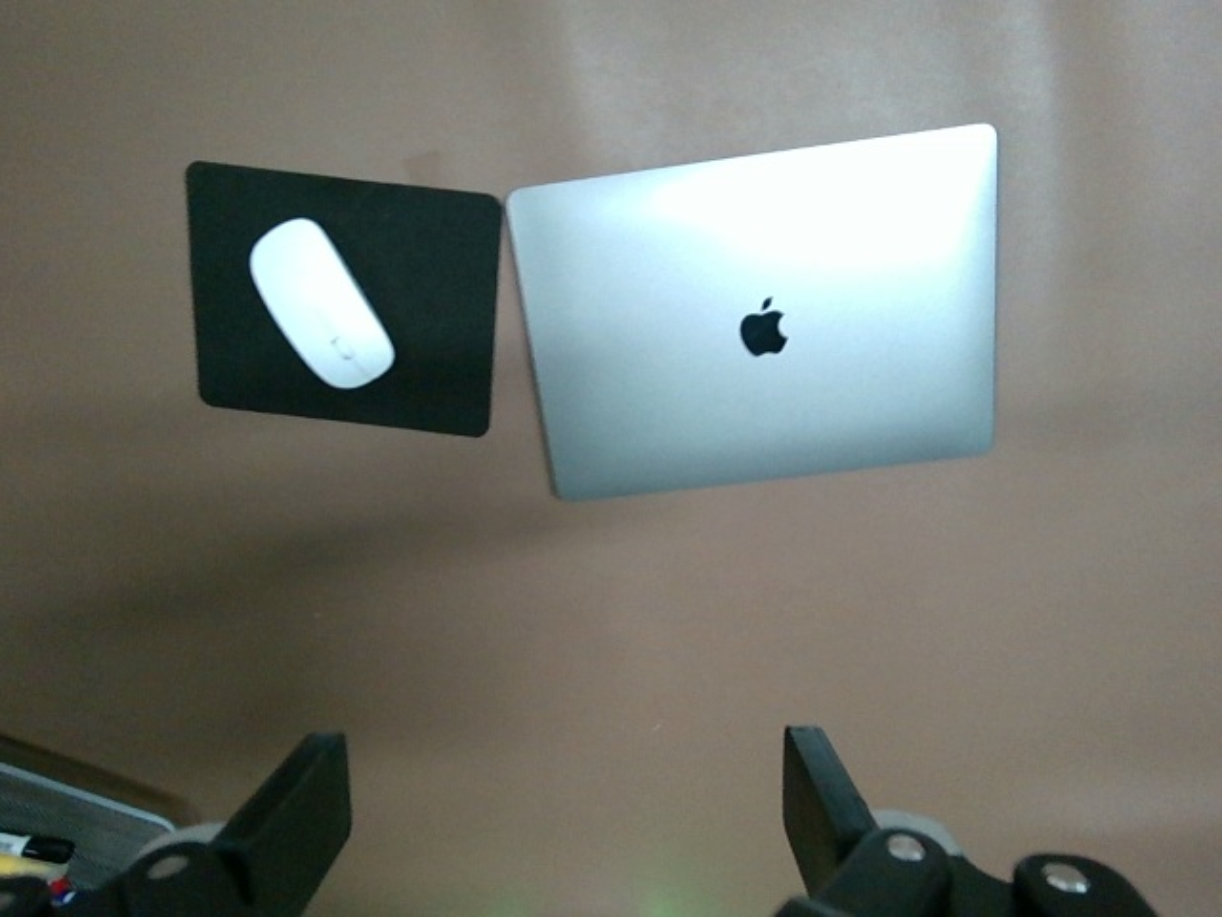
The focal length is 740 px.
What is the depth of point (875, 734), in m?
0.58
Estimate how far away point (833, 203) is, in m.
0.46
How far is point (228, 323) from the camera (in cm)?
50.1
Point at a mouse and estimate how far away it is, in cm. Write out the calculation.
Position in the image: (325, 316)
Endpoints: (272, 230), (365, 384)
Size in the image = sqrt((365 - 272)**2 + (384 - 230)**2) = 180 px
Physical size ~ 11.1 cm
Distance = focal length * physical size / size in the image = 740 * 11.1 / 180 = 45.6 cm
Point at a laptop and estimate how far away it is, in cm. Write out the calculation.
Position in the image: (760, 316)
Endpoints: (532, 351), (993, 287)
Size in the image = sqrt((993 - 532)**2 + (351 - 287)**2) = 465 px
Physical size ~ 30.1 cm
Distance = focal length * physical size / size in the image = 740 * 30.1 / 465 = 47.9 cm
